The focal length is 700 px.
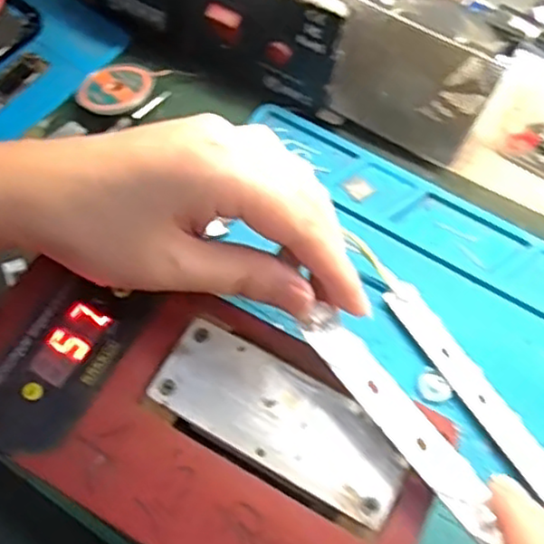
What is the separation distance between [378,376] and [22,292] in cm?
15.4

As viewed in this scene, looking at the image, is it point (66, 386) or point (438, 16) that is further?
point (438, 16)

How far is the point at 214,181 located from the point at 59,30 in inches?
9.74

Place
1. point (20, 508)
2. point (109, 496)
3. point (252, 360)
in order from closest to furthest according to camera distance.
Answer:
1. point (109, 496)
2. point (252, 360)
3. point (20, 508)

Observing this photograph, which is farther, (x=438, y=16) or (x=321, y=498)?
(x=438, y=16)

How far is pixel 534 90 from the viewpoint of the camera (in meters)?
0.44

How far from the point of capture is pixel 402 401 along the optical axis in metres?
0.28

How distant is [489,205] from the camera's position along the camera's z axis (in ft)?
1.31

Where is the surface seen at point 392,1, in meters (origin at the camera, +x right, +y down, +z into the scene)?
(0.059, -0.134, 0.350)

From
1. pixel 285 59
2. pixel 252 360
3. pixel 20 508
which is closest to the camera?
pixel 252 360

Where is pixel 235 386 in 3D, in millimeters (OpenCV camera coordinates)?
(-15, 45, 278)

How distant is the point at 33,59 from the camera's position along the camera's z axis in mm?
413

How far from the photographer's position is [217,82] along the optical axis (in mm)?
419

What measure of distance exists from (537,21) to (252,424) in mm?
345

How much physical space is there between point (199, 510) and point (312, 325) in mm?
82

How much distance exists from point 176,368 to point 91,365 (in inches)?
1.37

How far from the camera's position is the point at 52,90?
0.41m

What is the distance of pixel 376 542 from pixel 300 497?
31 millimetres

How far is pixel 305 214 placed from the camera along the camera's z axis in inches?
10.19

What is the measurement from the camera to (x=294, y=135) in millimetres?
408

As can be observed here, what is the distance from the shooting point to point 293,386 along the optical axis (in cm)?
28.1

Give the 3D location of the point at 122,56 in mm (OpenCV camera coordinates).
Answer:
(-94, -135, 429)

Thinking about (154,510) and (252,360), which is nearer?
(154,510)
